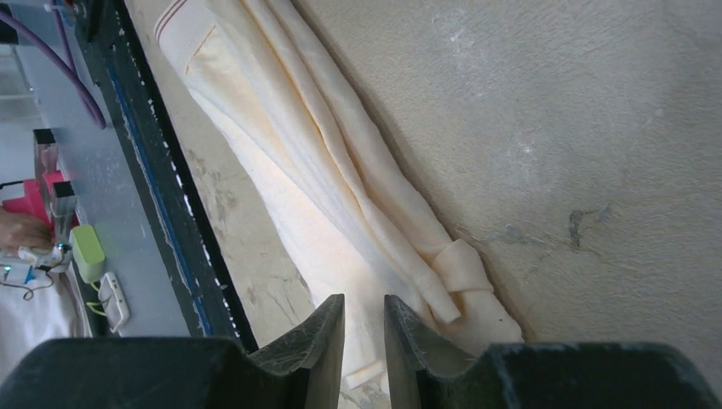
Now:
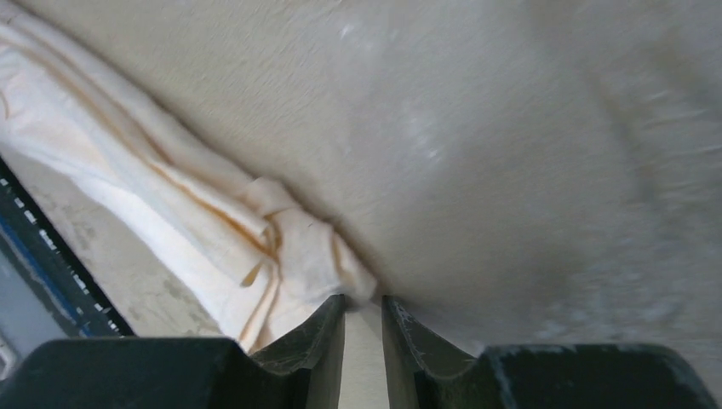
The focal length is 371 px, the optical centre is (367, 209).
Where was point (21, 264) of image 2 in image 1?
[159, 226]
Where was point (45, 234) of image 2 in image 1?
[187, 200]
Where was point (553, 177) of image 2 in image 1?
out of view
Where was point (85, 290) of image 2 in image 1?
[209, 262]
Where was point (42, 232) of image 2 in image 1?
[185, 197]
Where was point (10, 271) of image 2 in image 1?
[147, 231]
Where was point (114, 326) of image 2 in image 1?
[226, 305]
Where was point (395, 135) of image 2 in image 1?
out of view
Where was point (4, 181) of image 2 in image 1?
[165, 144]
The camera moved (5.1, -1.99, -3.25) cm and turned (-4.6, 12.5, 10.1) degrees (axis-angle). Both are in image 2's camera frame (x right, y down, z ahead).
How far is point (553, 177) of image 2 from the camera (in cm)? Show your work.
Match in image 1: out of view, so can't triangulate
Depth ~ 10.3 cm
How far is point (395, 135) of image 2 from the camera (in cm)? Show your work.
Match in image 1: out of view, so can't triangulate
Depth ~ 12.0 cm
